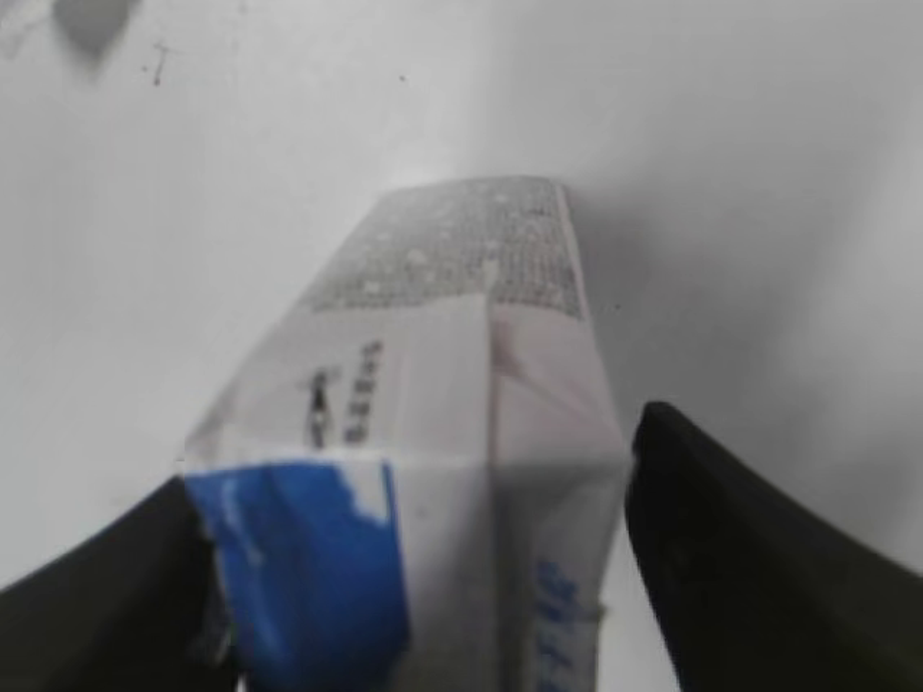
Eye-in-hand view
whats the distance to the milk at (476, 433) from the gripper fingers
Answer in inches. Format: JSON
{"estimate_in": 2.6}
